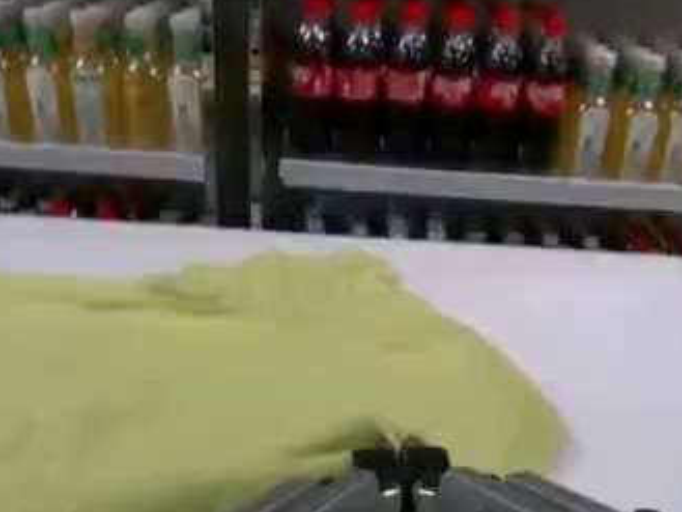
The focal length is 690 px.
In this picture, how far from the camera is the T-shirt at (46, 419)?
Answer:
Around 33.6 cm.
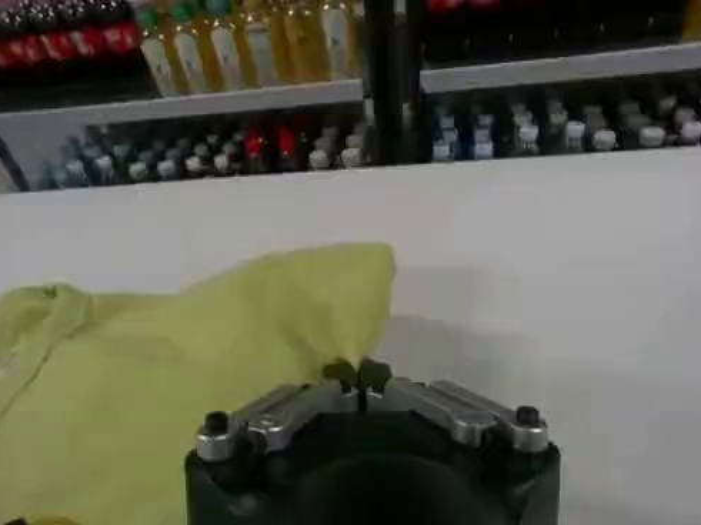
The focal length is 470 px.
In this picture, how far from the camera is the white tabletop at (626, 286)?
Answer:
Around 27.8 cm.
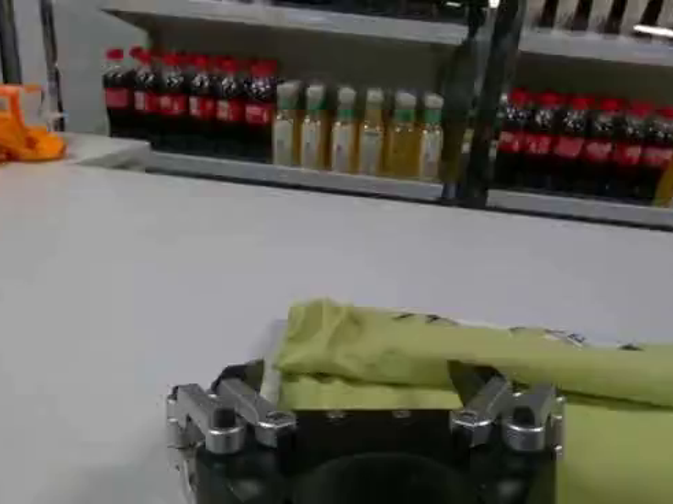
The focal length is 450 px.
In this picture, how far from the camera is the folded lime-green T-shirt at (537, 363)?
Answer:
Around 24.8 cm.
